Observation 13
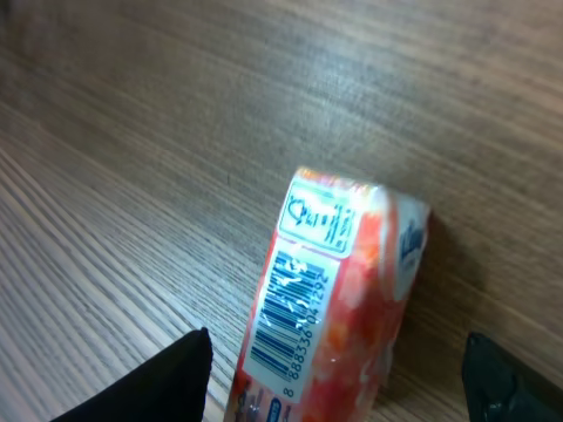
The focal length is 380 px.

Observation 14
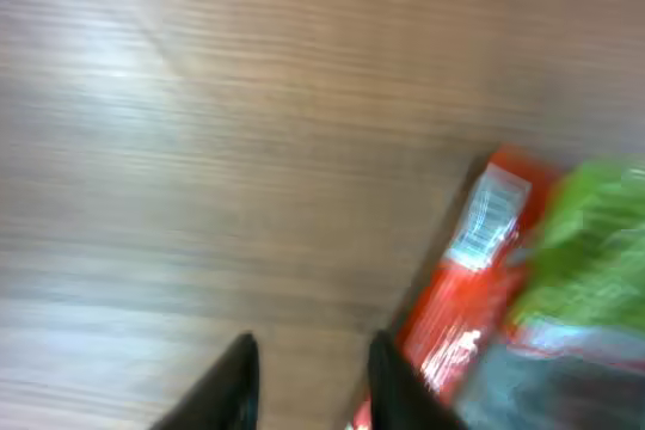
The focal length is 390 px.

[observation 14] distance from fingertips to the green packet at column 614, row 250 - 101 mm
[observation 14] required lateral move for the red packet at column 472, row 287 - right
